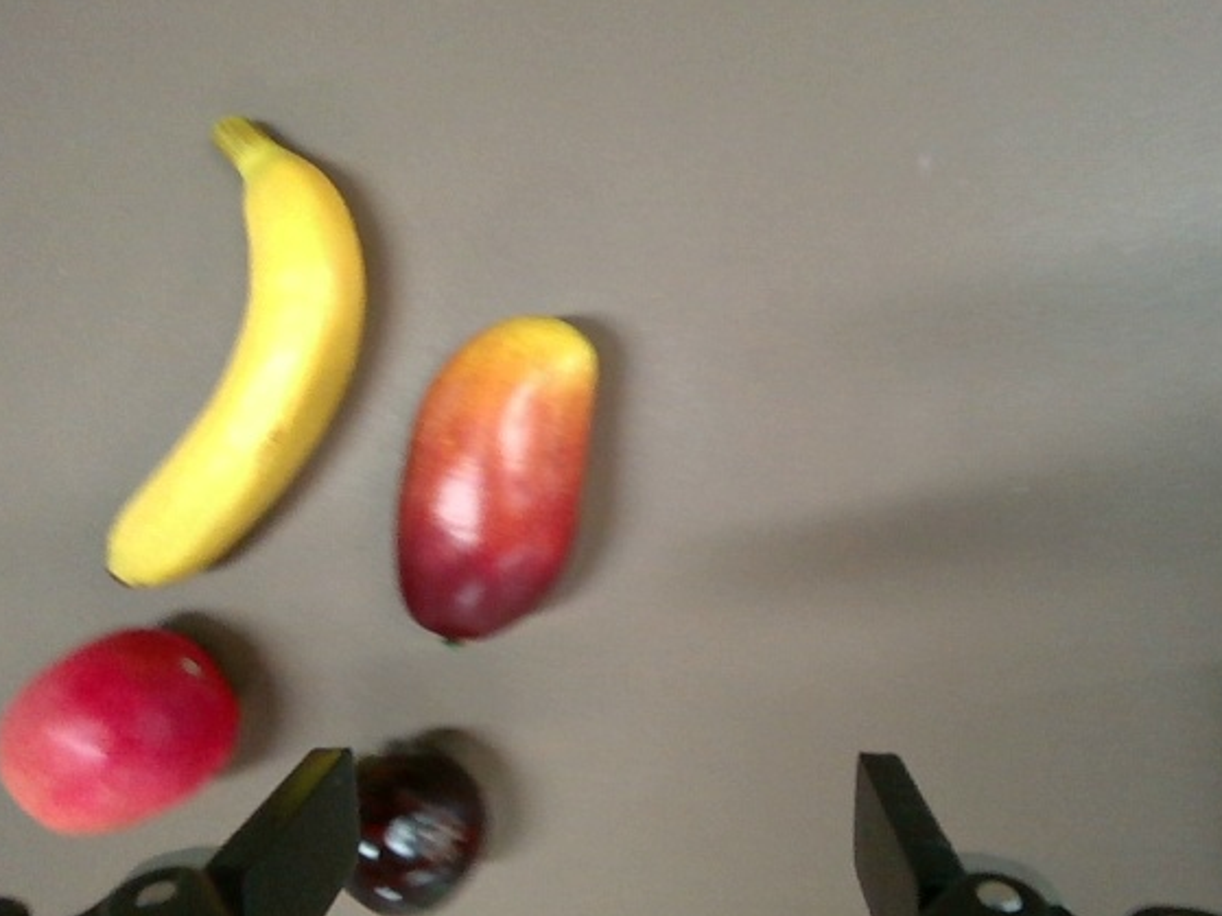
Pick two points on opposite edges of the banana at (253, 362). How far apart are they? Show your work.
Actual span ≈ 16.7 cm
Opposite edges: (200, 571), (306, 161)
Span in the image = √((306 − 200)² + (571 − 161)²) = 423 px
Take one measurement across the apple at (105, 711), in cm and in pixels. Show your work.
Actual span ≈ 7.0 cm
Opposite edges: (74, 649), (156, 814)
Span in the image = √((156 − 74)² + (814 − 649)²) = 184 px
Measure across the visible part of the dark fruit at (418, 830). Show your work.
Actual span ≈ 5.9 cm
Opposite edges: (412, 914), (424, 749)
Span in the image = √((424 − 412)² + (914 − 749)²) = 165 px
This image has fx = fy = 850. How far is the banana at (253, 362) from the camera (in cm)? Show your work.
Distance = focal length × actual span / span in the image = 850 × 16.7 / 423 = 33.6 cm
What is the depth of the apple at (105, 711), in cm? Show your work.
Distance = focal length × actual span / span in the image = 850 × 7.0 / 184 = 32.3 cm
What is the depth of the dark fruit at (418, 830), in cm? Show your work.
Distance = focal length × actual span / span in the image = 850 × 5.9 / 165 = 30.4 cm
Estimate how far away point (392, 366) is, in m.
0.339
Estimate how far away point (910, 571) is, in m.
0.322
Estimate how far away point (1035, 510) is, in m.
0.313
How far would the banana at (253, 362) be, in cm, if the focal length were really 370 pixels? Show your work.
Distance = focal length × actual span / span in the image = 370 × 16.7 / 423 = 14.6 cm
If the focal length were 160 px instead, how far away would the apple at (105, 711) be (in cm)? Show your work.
Distance = focal length × actual span / span in the image = 160 × 7.0 / 184 = 6.1 cm
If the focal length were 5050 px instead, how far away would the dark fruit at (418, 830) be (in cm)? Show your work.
Distance = focal length × actual span / span in the image = 5050 × 5.9 / 165 = 180.6 cm
